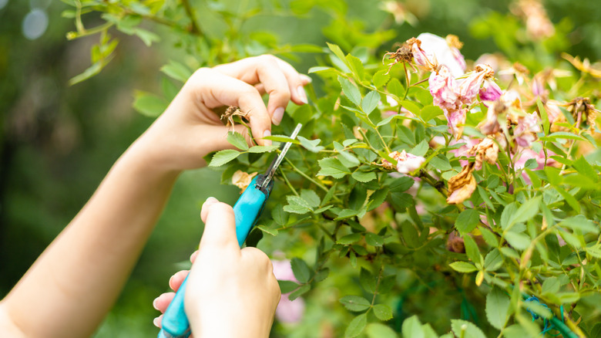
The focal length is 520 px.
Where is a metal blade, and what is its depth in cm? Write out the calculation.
Position in the image: (279, 158)
Edge pixels: (261, 188), (300, 123)
Size in pixels = √((300 − 261)² + (188 − 123)²) = 76 px
True size ≈ 5.8 cm
Depth = focal length × true size / size in pixels = 520 × 5.8 / 76 = 39.7 cm
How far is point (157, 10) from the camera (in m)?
0.57
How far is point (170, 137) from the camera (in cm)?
50.4
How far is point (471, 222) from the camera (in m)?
0.35
